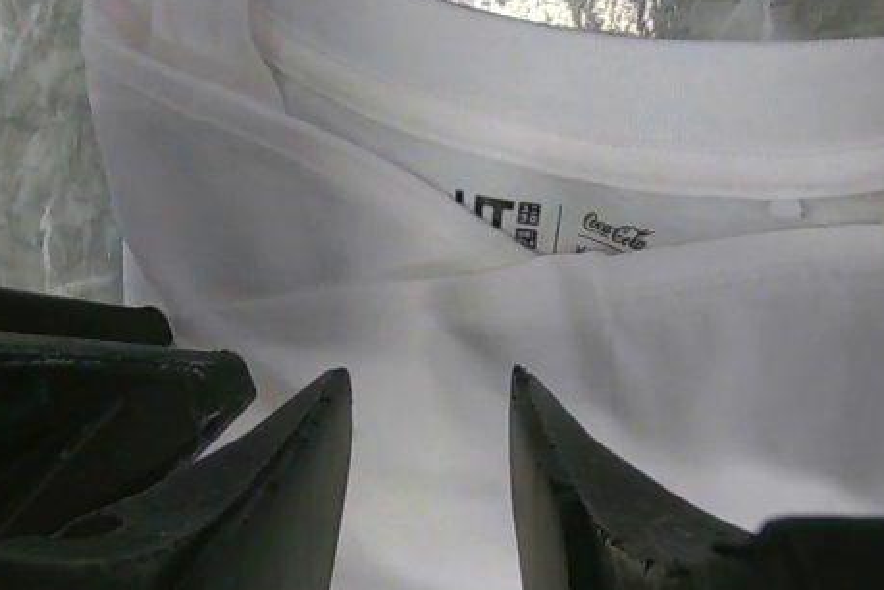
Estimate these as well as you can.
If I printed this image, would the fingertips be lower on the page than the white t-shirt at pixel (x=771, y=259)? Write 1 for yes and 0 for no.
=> 1
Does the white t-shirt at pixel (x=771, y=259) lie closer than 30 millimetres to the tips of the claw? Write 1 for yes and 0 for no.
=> 0
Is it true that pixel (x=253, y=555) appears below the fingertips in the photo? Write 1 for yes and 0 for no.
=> 1
